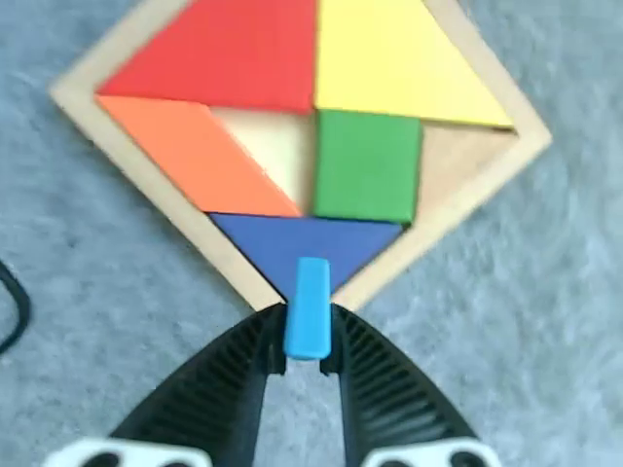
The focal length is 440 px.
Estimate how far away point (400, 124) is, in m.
0.148
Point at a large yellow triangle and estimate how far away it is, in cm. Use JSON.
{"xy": [398, 64], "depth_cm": 14.4}
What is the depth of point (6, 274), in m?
0.152
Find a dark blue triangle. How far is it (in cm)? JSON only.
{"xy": [302, 238], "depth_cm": 15.3}
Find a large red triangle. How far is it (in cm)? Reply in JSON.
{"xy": [224, 53], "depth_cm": 14.0}
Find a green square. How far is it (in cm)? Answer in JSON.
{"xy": [367, 164], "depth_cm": 14.9}
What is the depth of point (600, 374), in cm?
17.8
